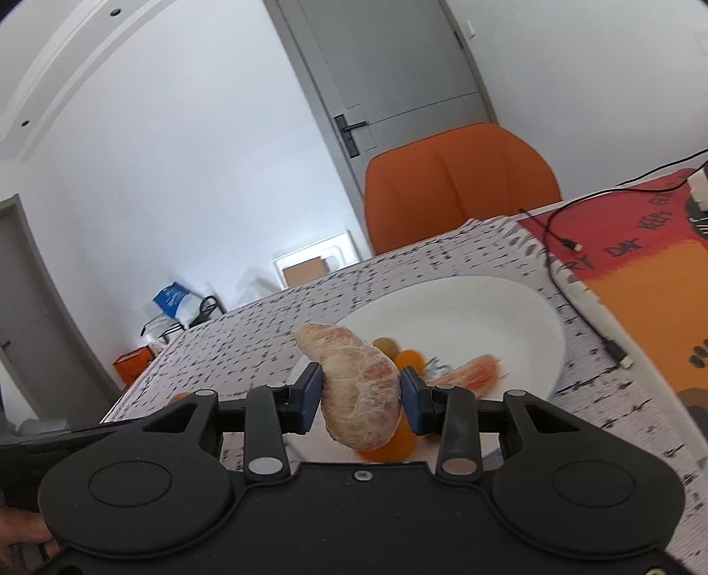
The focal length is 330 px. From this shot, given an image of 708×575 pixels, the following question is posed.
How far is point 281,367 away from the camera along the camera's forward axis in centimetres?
34.0

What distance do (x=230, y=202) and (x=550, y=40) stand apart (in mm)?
1715

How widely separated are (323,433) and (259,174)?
5.564 feet

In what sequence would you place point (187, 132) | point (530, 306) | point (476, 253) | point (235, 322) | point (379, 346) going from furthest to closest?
point (187, 132), point (235, 322), point (476, 253), point (379, 346), point (530, 306)

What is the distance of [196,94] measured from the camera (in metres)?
1.440

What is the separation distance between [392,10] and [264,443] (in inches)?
74.75

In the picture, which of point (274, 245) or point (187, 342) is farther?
point (274, 245)

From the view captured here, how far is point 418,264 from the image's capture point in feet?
1.433

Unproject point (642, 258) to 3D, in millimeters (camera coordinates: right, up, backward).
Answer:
(295, 35, -256)

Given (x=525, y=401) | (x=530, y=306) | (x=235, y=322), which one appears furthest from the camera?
(x=235, y=322)

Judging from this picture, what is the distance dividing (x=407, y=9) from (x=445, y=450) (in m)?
1.908

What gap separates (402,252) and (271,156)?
1.381m

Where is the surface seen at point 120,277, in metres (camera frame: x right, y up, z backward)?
(-1.759, 0.109, -1.913)

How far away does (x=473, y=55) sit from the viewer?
4.258 ft

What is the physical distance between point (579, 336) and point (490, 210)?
0.593 meters

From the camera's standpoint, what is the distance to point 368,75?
1.403 m

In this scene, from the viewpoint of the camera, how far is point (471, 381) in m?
0.194

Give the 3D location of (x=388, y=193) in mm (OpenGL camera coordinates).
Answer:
(55, 221, -720)

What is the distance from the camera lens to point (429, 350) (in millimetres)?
266

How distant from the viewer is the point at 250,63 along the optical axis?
137.5cm

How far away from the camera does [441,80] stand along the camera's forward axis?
54.86 inches

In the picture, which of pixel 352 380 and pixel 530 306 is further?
pixel 530 306

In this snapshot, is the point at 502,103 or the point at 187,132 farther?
the point at 187,132
